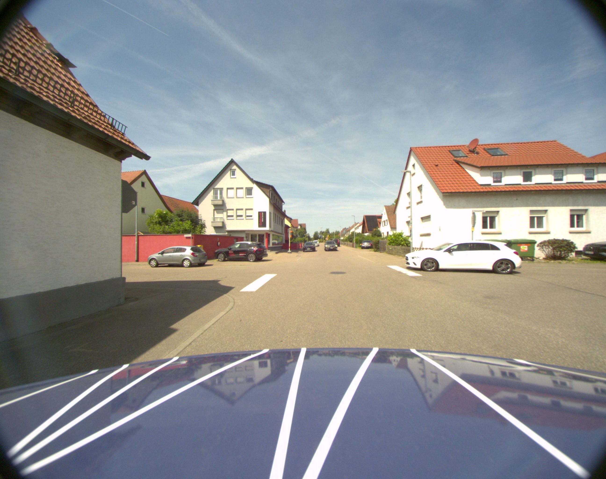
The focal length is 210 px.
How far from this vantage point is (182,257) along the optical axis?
1403cm

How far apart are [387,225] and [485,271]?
130 ft

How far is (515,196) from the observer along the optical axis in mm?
13942

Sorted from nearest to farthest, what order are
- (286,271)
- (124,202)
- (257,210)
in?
(124,202)
(286,271)
(257,210)

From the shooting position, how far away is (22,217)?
342 cm

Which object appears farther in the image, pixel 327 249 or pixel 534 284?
pixel 327 249

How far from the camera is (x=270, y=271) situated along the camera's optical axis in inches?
473

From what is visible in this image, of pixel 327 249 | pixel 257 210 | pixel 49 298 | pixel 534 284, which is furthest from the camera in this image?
pixel 327 249

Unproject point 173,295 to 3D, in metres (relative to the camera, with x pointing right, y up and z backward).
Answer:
(-4.20, -1.72, -6.85)

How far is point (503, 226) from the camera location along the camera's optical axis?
45.9 ft

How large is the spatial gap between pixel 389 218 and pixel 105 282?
47.5 metres

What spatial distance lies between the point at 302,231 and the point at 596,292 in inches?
2059

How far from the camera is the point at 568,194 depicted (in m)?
13.7

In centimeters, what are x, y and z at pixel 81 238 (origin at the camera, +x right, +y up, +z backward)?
(-452, 6, -433)

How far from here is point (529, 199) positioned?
13.8 meters

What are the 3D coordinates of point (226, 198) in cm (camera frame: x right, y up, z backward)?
(-1003, 562, -2763)

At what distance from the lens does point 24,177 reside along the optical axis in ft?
11.3

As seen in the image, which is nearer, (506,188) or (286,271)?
(286,271)

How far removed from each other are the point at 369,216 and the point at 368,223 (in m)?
3.38

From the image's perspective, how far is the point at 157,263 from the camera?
46.9 feet

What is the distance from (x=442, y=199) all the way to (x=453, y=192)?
76 cm

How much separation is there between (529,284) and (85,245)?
12807mm

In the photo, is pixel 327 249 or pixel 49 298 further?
pixel 327 249
